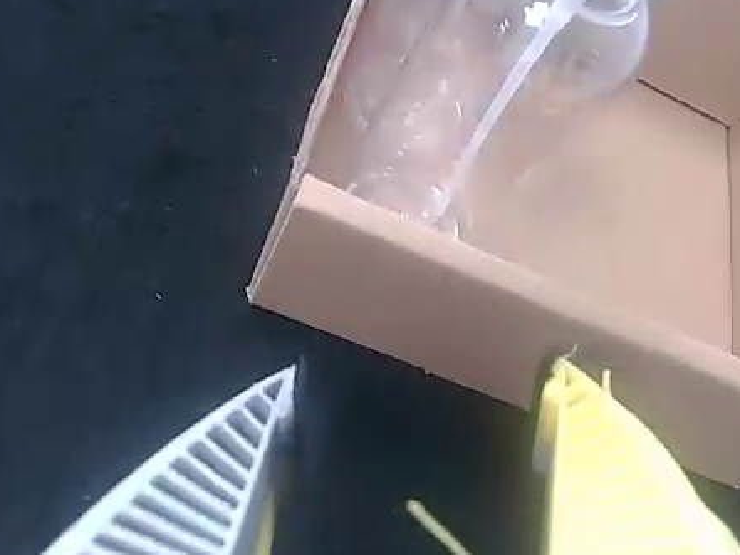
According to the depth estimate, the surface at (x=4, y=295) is 174 millimeters from the camera.
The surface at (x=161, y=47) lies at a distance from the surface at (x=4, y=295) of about 85 millimeters.
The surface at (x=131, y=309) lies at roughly 183 millimeters from the camera.
